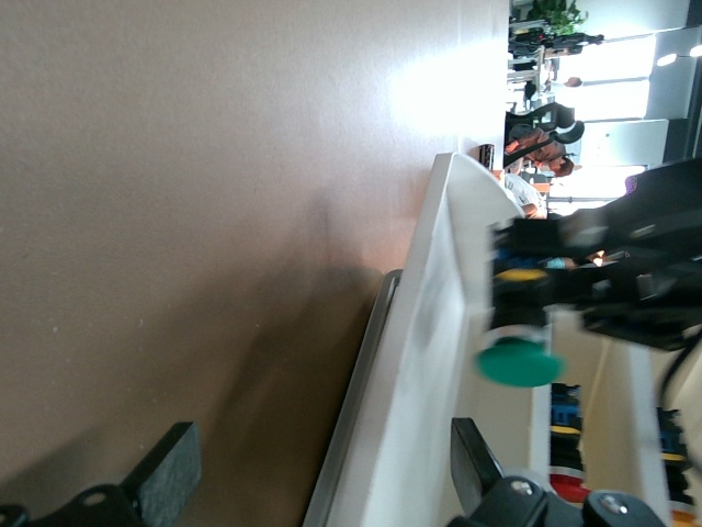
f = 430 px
1. Can you tell how far the spot at column 335, row 38 is from the camera? Answer in a sentence.
Its depth is about 30 centimetres.
2. Which has the lower depth value, the spot at column 591, row 295 or the drawer at pixel column 439, row 329? Answer in a sentence.
That's the spot at column 591, row 295.
3. For this photo, is the spot at column 298, row 254 or the spot at column 335, row 395 closer to the camera? Answer in a sentence.
It looks like the spot at column 298, row 254 is nearer.
4. Depth estimate for the spot at column 384, row 395, please. Tell me briefly.
Around 19 centimetres.
5. how far away is the spot at column 115, row 320 from the camera in this shot
Answer in a sentence.
That's 16 centimetres.
6. how far away is the spot at column 369, row 203 from the camera in this shot
Tell me briefly.
38 centimetres from the camera.
